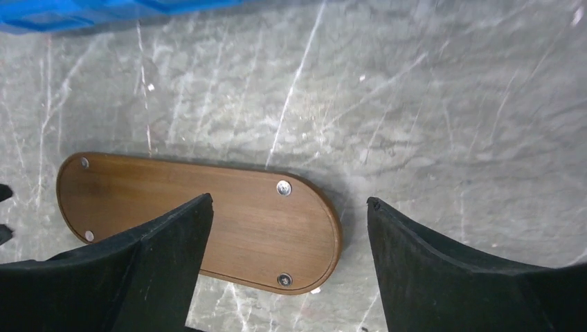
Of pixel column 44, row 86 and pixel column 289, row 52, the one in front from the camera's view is pixel column 289, row 52.
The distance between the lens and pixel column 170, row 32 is 27 cm.
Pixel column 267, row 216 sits 24 cm from the camera.
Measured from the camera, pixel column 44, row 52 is 33 cm away.
